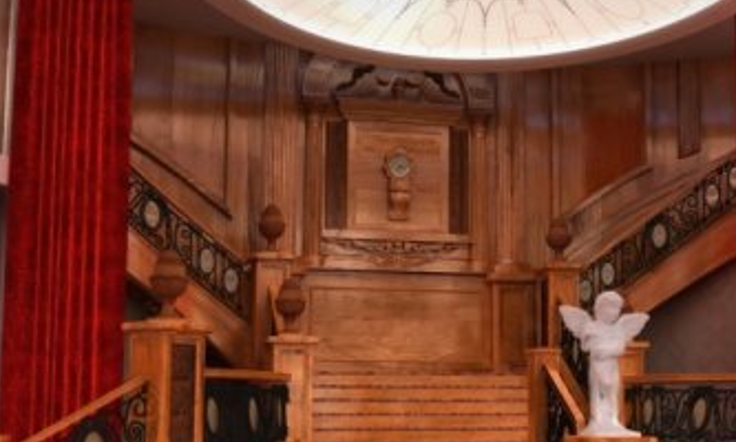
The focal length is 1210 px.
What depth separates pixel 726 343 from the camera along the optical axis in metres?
11.5

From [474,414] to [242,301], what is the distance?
98.4 inches

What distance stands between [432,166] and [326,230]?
1322 mm

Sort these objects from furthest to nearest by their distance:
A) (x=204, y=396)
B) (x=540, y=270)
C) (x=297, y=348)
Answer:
(x=540, y=270) > (x=297, y=348) > (x=204, y=396)

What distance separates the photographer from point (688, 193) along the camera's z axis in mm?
11332

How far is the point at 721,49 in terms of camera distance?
12639mm

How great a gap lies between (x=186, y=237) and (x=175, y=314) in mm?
3161

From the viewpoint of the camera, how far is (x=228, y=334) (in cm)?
1061

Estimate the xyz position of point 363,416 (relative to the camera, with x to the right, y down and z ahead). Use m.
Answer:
(-0.04, 1.55, 9.58)

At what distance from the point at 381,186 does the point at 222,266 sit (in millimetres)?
2172

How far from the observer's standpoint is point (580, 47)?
10227 mm

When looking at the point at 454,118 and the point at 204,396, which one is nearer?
the point at 204,396

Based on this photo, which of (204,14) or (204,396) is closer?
(204,396)

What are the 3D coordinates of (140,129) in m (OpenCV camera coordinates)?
(-2.19, -0.88, 12.03)

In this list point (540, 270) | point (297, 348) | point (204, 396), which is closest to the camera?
point (204, 396)

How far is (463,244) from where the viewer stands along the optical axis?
12377 mm

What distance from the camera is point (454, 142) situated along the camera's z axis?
1266 cm

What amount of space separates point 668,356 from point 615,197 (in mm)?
1782

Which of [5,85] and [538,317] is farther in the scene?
[538,317]

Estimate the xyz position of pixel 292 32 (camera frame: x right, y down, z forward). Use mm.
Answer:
(-605, -1537, 10038)

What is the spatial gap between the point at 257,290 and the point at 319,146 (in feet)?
6.97

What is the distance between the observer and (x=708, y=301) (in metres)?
11.7

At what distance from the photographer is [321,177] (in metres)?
12.3
